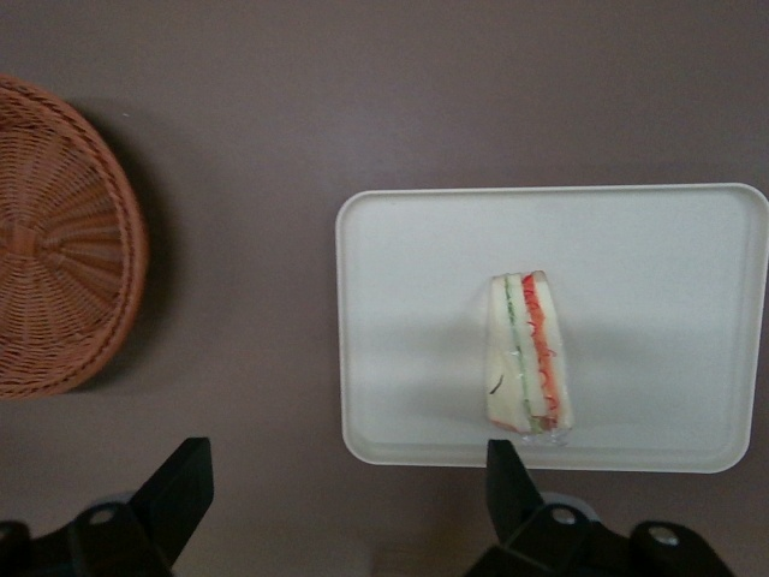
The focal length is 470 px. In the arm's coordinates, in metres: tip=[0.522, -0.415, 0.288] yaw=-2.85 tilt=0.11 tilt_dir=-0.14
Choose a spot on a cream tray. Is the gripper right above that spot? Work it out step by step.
Cream tray: pixel (409, 301)
Where the gripper would land: (404, 313)
Error right in the picture ≈ 0.005 m
Error up in the picture ≈ 0.012 m
Picture right, in the arm's axes = (cos(yaw), sin(yaw)) = (cos(-2.85), sin(-2.85)) = (-0.958, -0.287)
Picture up, in the arm's axes = (-sin(yaw), cos(yaw)) = (0.287, -0.958)
Move = error right * picture right + error up * picture up = 0.005 * (-0.958, -0.287) + 0.012 * (0.287, -0.958) = (-0.001, -0.013) m
New position = tip + move = (0.522, -0.415) + (-0.001, -0.013) = (0.521, -0.428) m
Length of the move = sqrt((-0.001)^2 + (-0.013)^2) = 0.013 m
Lined up (within 0.02 m)? 0.013 < 0.02, so yes
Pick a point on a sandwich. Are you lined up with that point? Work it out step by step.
Sandwich: pixel (529, 355)
Where the gripper would land: (404, 313)
Error right in the picture ≈ 0.114 m
Error up in the picture ≈ -0.034 m
Picture right, in the arm's axes = (cos(yaw), sin(yaw)) = (cos(-2.85), sin(-2.85)) = (-0.958, -0.287)
Picture up, in the arm's axes = (-sin(yaw), cos(yaw)) = (0.287, -0.958)
Move = error right * picture right + error up * picture up = 0.114 * (-0.958, -0.287) + (-0.034) * (0.287, -0.958) = (-0.119, 0.000) m
New position = tip + move = (0.522, -0.415) + (-0.119, 0.000) = (0.403, -0.415) m
Length of the move = sqrt((-0.119)^2 + 0.000^2) = 0.119 m
Lined up (within 0.02 m)? 0.119 >= 0.02, so no
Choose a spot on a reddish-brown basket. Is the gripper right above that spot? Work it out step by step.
Reddish-brown basket: pixel (60, 289)
Where the gripper would land: (404, 313)
Error right in the picture ≈ -0.343 m
Error up in the picture ≈ 0.025 m
Picture right, in the arm's axes = (cos(yaw), sin(yaw)) = (cos(-2.85), sin(-2.85)) = (-0.958, -0.287)
Picture up, in the arm's axes = (-sin(yaw), cos(yaw)) = (0.287, -0.958)
Move = error right * picture right + error up * picture up = -0.343 * (-0.958, -0.287) + 0.025 * (0.287, -0.958) = (0.336, 0.074) m
New position = tip + move = (0.522, -0.415) + (0.336, 0.074) = (0.858, -0.341) m
Length of the move = sqrt(0.336^2 + 0.074^2) = 0.344 m
Lined up (within 0.02 m)? 0.344 >= 0.02, so no
